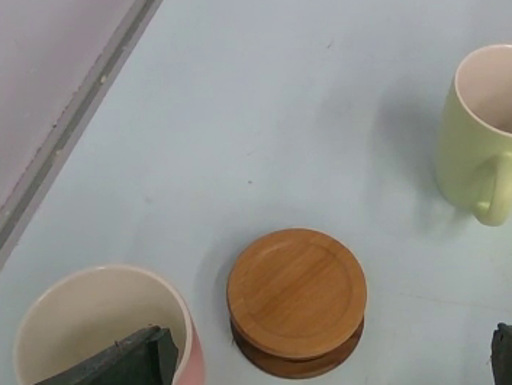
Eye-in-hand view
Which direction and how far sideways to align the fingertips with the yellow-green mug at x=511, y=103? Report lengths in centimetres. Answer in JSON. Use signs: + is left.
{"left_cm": -12.8}
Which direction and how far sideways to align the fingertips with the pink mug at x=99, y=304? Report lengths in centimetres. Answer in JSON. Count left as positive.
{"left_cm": 12.1}
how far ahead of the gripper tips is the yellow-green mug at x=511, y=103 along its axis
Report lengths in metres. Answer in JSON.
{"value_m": 0.267}
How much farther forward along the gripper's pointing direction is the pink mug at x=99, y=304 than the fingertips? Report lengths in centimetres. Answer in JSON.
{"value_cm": 9.7}
